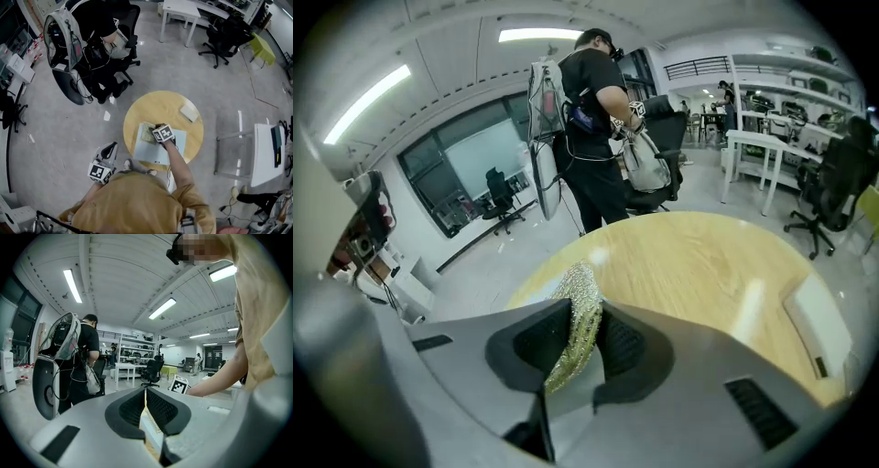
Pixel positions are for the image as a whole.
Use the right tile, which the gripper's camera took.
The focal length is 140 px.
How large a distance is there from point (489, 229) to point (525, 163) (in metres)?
1.727

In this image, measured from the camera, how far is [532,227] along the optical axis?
243.2 cm

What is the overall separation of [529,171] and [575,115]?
8.760 ft

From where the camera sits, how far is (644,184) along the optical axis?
936 mm

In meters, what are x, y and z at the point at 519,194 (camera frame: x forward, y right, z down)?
(3.141, -1.546, -0.942)

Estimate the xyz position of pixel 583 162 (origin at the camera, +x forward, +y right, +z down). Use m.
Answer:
(0.619, 0.001, -0.336)

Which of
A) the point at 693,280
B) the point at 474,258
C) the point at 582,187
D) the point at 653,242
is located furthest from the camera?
the point at 474,258

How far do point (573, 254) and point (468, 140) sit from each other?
403.7 centimetres

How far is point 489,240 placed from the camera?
2.659m

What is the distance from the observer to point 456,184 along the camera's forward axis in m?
2.462

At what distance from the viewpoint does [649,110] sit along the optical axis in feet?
2.955

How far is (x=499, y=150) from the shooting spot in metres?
2.855

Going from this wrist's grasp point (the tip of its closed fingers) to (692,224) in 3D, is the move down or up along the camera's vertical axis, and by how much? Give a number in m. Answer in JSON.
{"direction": "up", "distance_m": 0.072}

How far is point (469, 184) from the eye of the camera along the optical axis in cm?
266.4

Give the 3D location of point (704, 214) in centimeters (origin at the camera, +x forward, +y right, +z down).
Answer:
(25.7, 27.4, -4.0)

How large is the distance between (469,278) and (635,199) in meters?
2.607

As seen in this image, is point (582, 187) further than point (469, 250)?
No

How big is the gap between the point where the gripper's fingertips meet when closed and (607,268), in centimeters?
15.6

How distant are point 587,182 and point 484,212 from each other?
125.29 inches

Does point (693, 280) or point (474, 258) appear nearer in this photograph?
point (693, 280)

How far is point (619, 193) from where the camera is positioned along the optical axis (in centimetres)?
71.0

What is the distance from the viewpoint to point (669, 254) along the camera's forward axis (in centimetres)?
22.6

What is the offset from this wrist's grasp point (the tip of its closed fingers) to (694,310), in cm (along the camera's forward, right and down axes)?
(4.0, 15.9, 5.3)

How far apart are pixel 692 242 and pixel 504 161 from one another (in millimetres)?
3983

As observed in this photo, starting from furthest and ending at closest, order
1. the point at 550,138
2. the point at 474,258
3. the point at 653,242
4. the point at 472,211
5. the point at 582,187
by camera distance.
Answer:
the point at 472,211, the point at 474,258, the point at 582,187, the point at 550,138, the point at 653,242

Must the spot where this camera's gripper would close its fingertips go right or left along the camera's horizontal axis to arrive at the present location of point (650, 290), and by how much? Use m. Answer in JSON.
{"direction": "right", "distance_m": 0.110}

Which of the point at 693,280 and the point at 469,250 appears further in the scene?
the point at 469,250
